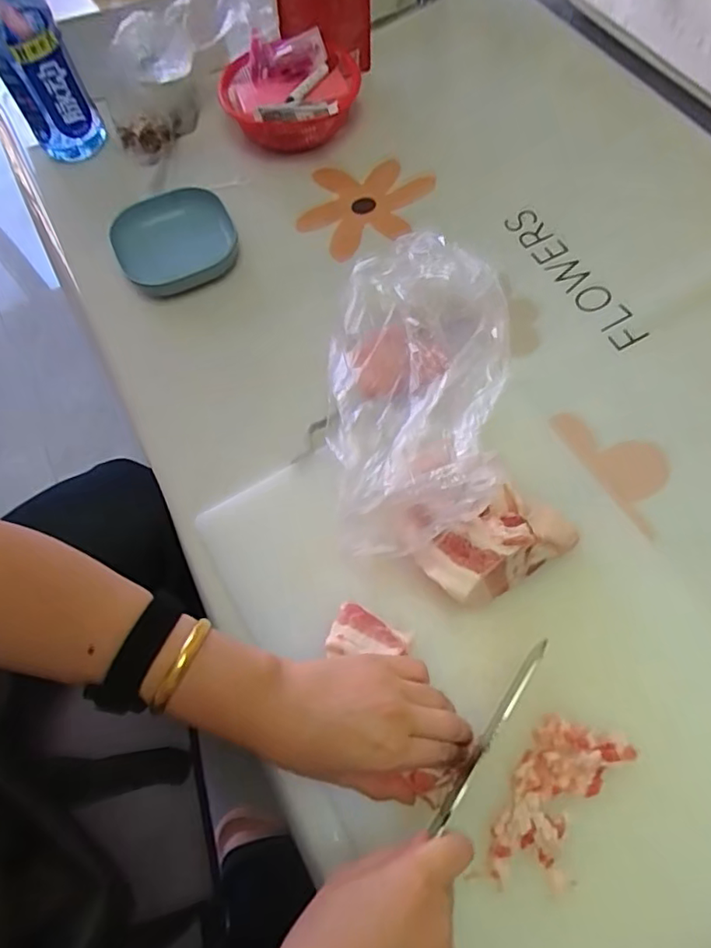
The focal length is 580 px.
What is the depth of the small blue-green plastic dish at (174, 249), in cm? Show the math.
Edge pixels: (120, 266), (232, 220)
Physical span: about 14.2 cm
Span in the image = sqrt((232 - 120)^2 + (266 - 220)^2) = 121 px
Depth = focal length * physical span / span in the image = 580 * 14.2 / 121 = 68.1 cm
